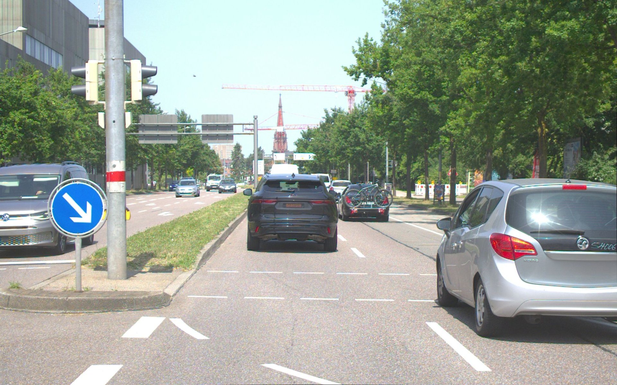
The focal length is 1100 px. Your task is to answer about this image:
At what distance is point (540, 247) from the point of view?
9.92 metres

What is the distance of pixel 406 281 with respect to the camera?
654 inches

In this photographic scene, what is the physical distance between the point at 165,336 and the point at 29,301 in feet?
7.74

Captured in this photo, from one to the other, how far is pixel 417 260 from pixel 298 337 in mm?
10425

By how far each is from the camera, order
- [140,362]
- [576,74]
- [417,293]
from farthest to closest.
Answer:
[576,74] → [417,293] → [140,362]

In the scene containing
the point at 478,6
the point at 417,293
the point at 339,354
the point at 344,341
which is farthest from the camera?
the point at 478,6

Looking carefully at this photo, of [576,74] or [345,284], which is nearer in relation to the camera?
[345,284]

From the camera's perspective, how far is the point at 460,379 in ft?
28.0

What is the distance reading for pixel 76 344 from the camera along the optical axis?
9807 millimetres

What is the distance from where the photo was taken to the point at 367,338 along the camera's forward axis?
10.6 m

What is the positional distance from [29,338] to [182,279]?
5839mm

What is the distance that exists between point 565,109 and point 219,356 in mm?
30209

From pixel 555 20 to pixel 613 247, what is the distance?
2158 cm

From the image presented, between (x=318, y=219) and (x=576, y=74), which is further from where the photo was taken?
(x=576, y=74)

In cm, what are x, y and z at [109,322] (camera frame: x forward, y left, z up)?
(1135, 203, -137)

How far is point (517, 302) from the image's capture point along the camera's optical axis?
9.94 meters

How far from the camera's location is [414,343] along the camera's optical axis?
34.0 ft

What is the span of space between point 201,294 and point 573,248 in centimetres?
579

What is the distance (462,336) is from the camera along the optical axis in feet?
36.0

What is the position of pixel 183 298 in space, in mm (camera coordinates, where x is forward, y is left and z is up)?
(13700, 1537, -1360)

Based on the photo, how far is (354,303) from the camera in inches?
539

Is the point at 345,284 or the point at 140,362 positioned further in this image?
the point at 345,284

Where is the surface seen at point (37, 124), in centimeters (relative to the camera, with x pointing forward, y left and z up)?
(6636, 1619, 388)
